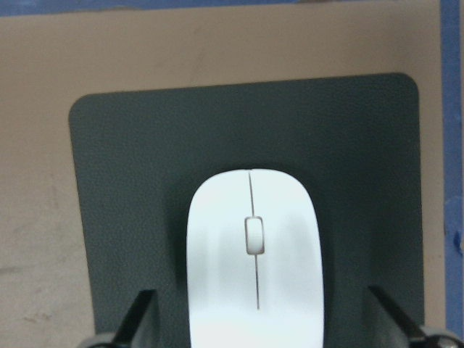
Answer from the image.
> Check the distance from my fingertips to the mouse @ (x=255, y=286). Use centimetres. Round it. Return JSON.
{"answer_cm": 2}
